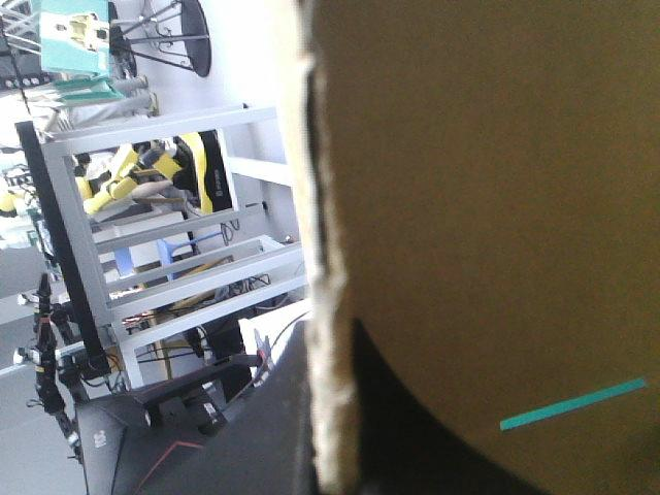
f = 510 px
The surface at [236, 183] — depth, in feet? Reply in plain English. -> The z-distance from the camera to the surface at [236, 183] is 10.1 feet.
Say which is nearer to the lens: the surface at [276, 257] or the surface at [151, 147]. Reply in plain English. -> In the depth comparison of the surface at [276, 257] and the surface at [151, 147], the closer one is the surface at [276, 257].
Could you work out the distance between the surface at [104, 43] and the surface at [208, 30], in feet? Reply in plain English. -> The actual distance between the surface at [104, 43] and the surface at [208, 30] is close to 1.9 feet.
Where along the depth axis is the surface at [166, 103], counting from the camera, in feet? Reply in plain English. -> The photo places the surface at [166, 103] at a depth of 12.2 feet.
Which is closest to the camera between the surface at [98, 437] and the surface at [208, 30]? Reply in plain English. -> In this photo, of the surface at [98, 437] and the surface at [208, 30], the one closer to the camera is the surface at [98, 437].
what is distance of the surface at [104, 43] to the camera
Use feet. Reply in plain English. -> The z-distance from the camera to the surface at [104, 43] is 9.3 feet.
